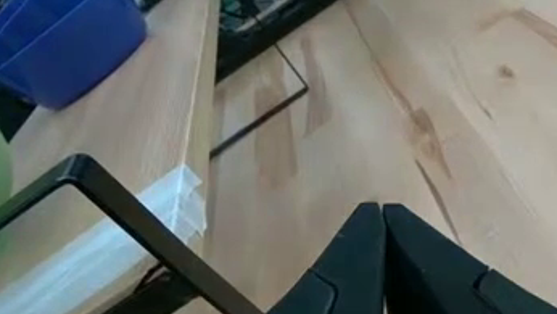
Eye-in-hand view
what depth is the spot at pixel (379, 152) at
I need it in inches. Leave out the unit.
14.7

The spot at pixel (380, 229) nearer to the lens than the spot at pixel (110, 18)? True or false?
true

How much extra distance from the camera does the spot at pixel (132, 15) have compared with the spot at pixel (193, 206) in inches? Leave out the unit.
9.2

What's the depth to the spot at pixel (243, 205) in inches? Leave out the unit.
17.5

